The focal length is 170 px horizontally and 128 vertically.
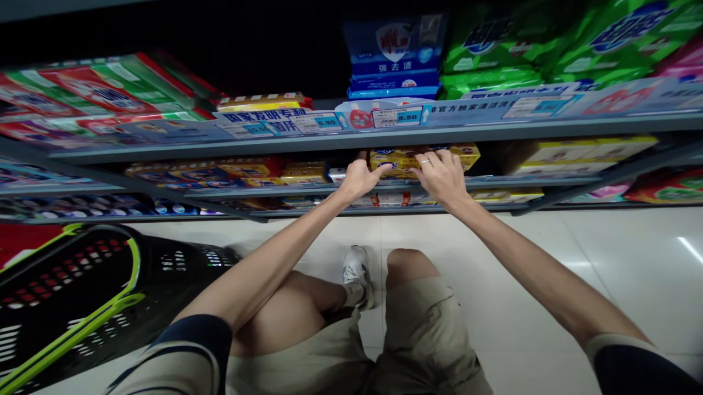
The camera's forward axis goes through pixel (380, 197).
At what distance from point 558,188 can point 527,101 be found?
556mm

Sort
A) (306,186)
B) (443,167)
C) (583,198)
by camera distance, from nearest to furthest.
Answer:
(443,167) < (306,186) < (583,198)

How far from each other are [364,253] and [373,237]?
100mm

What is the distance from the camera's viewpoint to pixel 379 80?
0.23m

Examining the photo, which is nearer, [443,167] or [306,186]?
[443,167]

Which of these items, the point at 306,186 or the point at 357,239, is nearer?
the point at 306,186

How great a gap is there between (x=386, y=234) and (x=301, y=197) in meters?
0.42

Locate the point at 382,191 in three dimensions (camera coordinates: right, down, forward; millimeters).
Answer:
(8, -27, 588)

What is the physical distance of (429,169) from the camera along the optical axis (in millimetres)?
308

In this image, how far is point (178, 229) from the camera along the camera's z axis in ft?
3.01

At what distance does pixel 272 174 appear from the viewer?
1.440 ft

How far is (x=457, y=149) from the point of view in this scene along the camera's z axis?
0.35 metres

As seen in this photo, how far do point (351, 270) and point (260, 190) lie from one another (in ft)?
1.54

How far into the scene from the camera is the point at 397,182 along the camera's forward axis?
45.7cm

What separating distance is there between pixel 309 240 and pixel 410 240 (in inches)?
22.46

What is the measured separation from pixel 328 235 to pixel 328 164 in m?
0.48

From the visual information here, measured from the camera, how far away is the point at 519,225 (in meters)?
0.82

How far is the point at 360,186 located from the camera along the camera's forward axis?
12.75 inches

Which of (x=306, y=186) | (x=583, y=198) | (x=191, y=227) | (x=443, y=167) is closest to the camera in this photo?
(x=443, y=167)

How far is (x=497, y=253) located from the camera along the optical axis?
0.27m

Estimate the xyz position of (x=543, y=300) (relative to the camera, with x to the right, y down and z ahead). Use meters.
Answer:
(0.221, 0.185, 0.232)

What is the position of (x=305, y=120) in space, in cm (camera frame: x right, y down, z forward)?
(-10.7, -14.9, 24.8)
